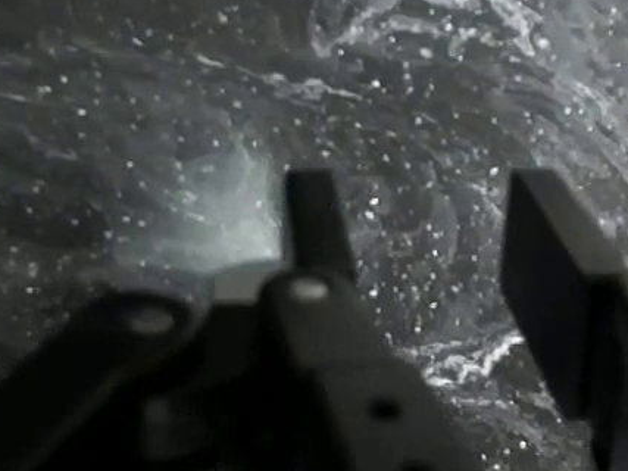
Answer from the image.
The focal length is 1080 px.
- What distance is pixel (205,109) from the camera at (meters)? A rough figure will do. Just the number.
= 0.23
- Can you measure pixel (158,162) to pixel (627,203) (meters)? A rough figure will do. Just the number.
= 0.11
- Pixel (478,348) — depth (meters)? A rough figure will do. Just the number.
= 0.28
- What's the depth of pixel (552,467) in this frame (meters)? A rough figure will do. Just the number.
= 0.31
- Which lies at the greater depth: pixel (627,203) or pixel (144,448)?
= pixel (627,203)
